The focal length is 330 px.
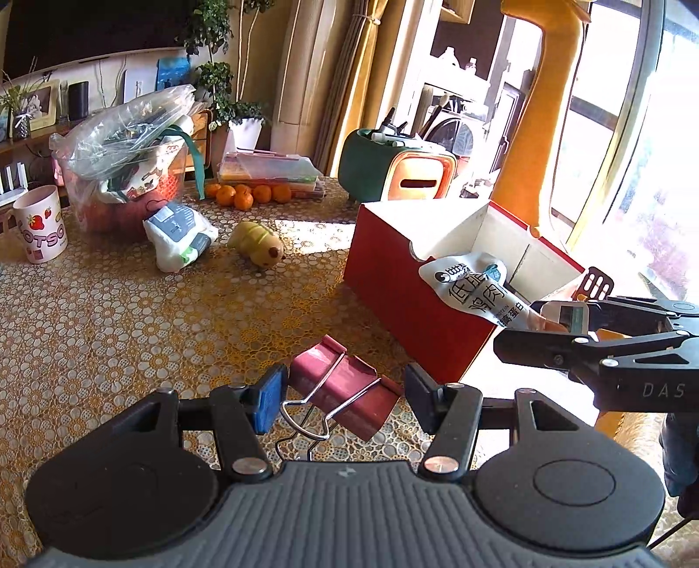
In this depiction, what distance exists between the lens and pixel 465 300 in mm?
174

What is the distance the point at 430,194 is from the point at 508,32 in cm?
218.5

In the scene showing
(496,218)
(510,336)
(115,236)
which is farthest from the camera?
(496,218)

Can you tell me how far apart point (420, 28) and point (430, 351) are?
1.729m

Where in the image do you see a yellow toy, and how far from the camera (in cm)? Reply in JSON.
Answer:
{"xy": [258, 243], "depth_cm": 39.3}

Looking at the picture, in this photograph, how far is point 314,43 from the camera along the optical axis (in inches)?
52.59

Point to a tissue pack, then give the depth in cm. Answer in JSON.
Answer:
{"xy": [179, 234], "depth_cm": 35.8}

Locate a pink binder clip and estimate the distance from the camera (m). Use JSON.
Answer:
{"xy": [341, 387], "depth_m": 0.139}

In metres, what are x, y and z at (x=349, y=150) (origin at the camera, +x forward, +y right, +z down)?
(0.578, 0.007, -0.265)

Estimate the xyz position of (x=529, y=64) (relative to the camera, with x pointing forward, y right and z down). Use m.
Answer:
(1.896, 1.526, -1.883)

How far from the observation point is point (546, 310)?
0.178 metres

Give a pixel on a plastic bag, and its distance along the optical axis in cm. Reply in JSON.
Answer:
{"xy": [109, 138], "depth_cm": 32.3}

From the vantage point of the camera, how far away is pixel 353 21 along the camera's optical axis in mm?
1262

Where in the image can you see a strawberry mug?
[39, 223]

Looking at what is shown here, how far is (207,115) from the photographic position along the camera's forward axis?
1.378m

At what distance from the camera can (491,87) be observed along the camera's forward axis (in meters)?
1.858

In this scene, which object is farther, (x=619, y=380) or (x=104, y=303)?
(x=104, y=303)

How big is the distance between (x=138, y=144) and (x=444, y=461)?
1.590 ft

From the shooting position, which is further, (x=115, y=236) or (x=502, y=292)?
(x=115, y=236)

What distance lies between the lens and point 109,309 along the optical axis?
11.91 inches

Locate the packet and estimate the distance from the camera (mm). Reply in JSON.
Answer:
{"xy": [476, 289], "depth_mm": 174}

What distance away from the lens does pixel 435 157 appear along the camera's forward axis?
1.825ft

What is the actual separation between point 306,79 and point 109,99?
1.144 m
